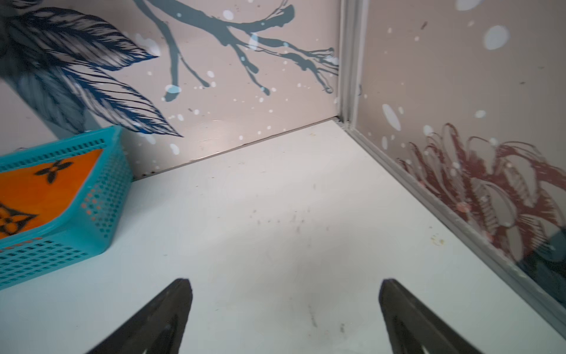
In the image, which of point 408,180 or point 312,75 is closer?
point 408,180

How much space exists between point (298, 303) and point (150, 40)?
501 mm

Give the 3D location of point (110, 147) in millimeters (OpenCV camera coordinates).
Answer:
(-327, -50, 375)

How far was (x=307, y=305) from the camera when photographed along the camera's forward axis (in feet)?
0.794

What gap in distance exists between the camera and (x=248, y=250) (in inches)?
11.80

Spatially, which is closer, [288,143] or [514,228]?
[514,228]

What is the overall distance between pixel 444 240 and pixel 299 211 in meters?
0.212

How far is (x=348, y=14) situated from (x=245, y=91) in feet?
0.900

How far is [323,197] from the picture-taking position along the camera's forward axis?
35.9cm

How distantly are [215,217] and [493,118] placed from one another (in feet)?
1.409

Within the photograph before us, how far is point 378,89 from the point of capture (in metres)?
0.444

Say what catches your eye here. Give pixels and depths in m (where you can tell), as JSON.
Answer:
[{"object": "pillowcase", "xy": [37, 189]}, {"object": "basket", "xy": [61, 245], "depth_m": 0.286}]

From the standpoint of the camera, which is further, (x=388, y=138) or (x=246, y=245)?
(x=388, y=138)

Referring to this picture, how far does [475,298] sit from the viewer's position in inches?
9.13

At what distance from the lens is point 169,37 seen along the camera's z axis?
390 millimetres

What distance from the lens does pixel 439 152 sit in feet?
1.145

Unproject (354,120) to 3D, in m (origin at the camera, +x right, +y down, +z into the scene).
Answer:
(0.199, -0.142, 0.549)

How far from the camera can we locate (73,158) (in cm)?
42.6
